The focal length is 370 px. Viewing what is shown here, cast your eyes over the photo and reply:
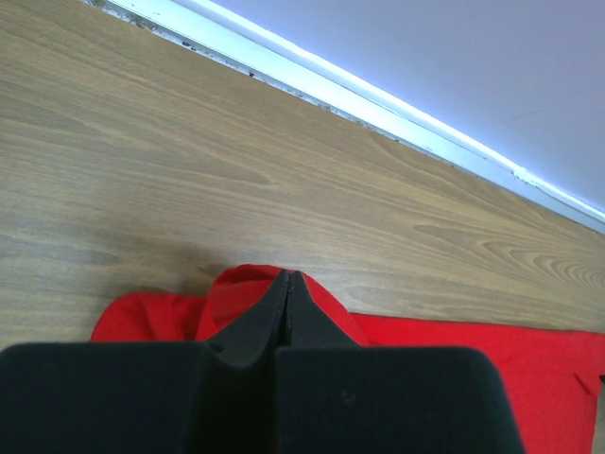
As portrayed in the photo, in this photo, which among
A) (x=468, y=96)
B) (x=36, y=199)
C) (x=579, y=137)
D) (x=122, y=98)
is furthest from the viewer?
(x=579, y=137)

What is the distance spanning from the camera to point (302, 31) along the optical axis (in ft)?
0.889

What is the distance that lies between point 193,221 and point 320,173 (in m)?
0.108

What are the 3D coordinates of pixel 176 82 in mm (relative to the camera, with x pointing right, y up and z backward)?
(-86, 100, -247)

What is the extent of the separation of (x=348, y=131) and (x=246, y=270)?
0.151m

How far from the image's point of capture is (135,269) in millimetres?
235

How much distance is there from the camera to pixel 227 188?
263mm

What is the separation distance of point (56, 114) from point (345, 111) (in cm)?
21.0

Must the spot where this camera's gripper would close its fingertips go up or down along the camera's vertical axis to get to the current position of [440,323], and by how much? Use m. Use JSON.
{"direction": "down", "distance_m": 0.071}

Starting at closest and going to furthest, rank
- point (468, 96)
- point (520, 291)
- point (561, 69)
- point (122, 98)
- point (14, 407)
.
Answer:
point (14, 407), point (122, 98), point (561, 69), point (468, 96), point (520, 291)

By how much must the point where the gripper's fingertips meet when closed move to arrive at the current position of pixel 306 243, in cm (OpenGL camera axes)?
(0.8, 0.9, -14.3)

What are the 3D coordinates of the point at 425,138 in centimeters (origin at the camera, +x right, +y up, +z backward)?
(11.6, 8.9, -35.4)

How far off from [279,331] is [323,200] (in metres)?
0.216

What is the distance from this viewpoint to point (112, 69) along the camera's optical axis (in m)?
0.230

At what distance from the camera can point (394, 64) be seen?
0.287 m

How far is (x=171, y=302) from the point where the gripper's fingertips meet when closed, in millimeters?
116

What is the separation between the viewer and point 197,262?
25.3 cm

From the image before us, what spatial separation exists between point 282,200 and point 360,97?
120 mm

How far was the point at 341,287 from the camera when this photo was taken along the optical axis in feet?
1.007

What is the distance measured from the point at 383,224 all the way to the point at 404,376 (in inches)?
11.95

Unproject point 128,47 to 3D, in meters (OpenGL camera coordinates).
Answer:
(-0.113, 0.117, -0.234)

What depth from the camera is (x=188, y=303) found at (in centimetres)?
23.7

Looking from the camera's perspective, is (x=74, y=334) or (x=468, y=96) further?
(x=468, y=96)

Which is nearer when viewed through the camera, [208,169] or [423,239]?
[208,169]

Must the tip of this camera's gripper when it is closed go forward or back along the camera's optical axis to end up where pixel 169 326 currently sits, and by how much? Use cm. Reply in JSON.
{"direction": "forward", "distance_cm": 7.4}

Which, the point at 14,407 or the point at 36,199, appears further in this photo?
the point at 36,199

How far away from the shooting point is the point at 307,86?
0.300m
